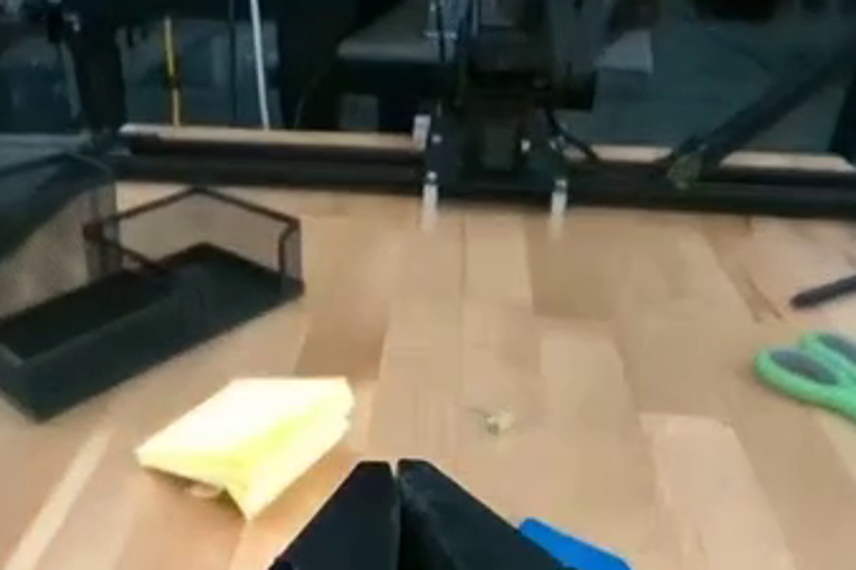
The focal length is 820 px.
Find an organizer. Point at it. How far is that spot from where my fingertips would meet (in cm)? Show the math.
Where the fingertips would meet: at (392, 496), depth ≈ 11.0 cm
Organizer: at (82, 290), depth ≈ 50.0 cm
Ahead = object depth − fingertip depth = 50.0 − 11.0 = 39.0 cm
Right of the fingertips ≈ -15.3 cm
Down from the fingertips ≈ -5.7 cm
Distance = √(ahead² + right² + down²) = √(39.0² + (-15.3)² + (-5.7)²) = 42.3 cm
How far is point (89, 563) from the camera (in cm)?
34.6
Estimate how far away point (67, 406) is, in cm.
44.2
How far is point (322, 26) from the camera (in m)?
0.976
